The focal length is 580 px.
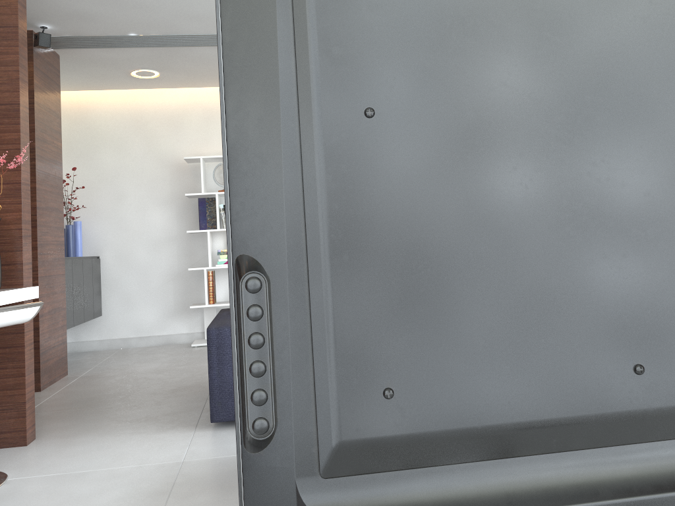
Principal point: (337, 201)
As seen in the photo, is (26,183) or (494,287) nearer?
(494,287)

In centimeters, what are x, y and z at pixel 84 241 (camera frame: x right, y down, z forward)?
(-250, 40, 575)

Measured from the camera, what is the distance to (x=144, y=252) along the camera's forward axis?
5.81 m

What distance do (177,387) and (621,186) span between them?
3.85 metres

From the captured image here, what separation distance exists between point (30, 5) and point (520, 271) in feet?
13.7

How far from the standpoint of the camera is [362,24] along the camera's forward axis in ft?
1.50

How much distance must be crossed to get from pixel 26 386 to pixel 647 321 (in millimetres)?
3067

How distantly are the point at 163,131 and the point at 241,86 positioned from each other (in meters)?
5.76

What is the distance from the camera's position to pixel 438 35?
46cm

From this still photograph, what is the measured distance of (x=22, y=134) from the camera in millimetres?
2951

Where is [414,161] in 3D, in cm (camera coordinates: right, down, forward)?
(6, -3, 45)

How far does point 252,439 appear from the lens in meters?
0.44

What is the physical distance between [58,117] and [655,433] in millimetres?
4914

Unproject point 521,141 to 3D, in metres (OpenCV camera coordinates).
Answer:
(0.15, -0.05, 0.46)

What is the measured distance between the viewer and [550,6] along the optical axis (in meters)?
0.48

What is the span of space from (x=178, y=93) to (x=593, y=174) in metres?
5.91

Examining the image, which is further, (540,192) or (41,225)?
(41,225)

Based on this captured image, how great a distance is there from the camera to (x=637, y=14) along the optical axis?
0.49 m

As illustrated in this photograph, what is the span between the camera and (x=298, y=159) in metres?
0.45

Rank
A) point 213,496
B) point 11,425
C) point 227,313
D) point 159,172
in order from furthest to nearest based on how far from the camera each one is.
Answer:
point 159,172, point 227,313, point 11,425, point 213,496

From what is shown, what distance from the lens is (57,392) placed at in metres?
3.94

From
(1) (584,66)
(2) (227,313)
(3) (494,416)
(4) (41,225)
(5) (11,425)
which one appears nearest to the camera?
(3) (494,416)

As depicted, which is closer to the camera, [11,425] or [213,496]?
[213,496]
